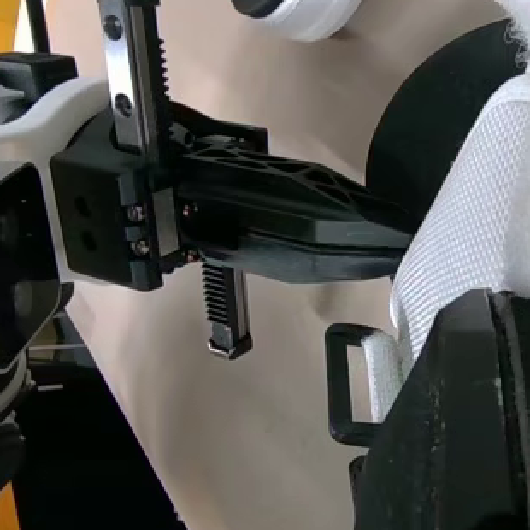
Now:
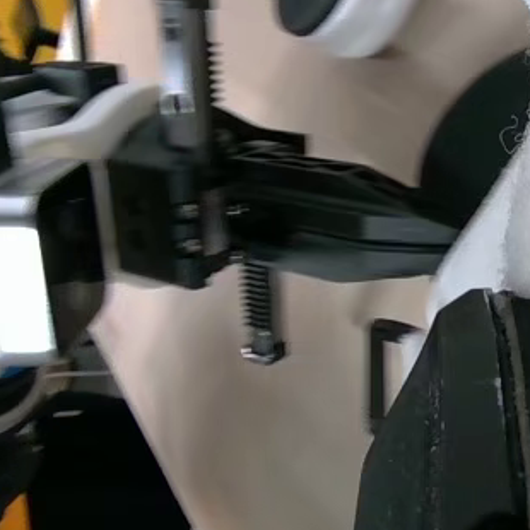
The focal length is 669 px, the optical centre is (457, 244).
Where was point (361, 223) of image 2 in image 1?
[311, 226]
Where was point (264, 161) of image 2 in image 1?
[215, 160]
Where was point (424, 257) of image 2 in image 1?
[374, 260]
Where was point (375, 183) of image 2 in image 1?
[326, 185]
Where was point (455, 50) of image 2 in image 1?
[408, 35]
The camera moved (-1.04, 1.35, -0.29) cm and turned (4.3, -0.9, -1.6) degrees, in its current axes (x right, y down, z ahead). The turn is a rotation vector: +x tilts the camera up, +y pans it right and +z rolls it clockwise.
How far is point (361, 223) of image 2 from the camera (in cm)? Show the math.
In image 1: (311, 226)
Lens distortion: small
With the camera's turn undone = (311, 226) rotated by (-4.3, 0.9, 1.6) degrees = (322, 272)
Disparity in y = 272 − 223 = 49 px
Pixels from centre = 272 − 244 = 28 px
Depth = (focal length × move down − pixels from centre × move ahead) ÷ disparity = (669 × 1.35 − 28 × (-0.29)) ÷ 49 = (903.15 − (-8.12)) ÷ 49 = 911.27 ÷ 49 = 18.6 cm
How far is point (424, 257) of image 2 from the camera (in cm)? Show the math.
In image 1: (374, 260)
Lens distortion: small
With the camera's turn undone = (374, 260) rotated by (-4.3, 0.9, 1.6) degrees = (383, 308)
Disparity in y = 308 − 257 = 51 px
Pixels from centre = 308 − 244 = 64 px
Depth = (focal length × move down − pixels from centre × move ahead) ÷ disparity = (669 × 1.35 − 64 × (-0.29)) ÷ 51 = (903.15 − (-18.56)) ÷ 51 = 921.71 ÷ 51 = 18.1 cm
